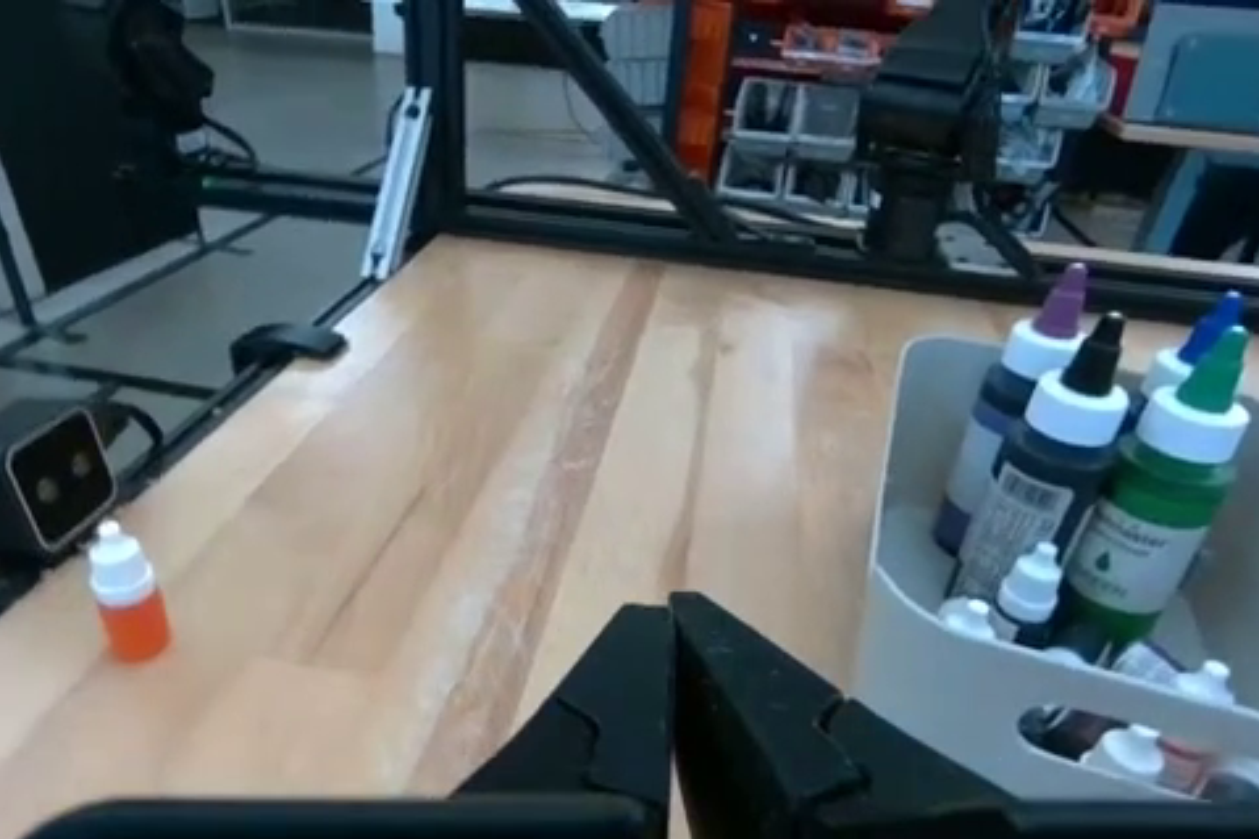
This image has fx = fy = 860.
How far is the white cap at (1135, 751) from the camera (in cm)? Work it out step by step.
Physical size ≈ 1.5 cm
Edges: (1098, 743), (1162, 758)
Apparent size = √((1162 − 1098)² + (758 − 743)²) = 66 px
Depth = focal length × physical size / apparent size = 860 × 1.5 / 66 = 19.5 cm
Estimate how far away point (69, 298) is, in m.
2.494
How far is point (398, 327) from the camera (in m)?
0.524
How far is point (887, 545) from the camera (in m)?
0.356
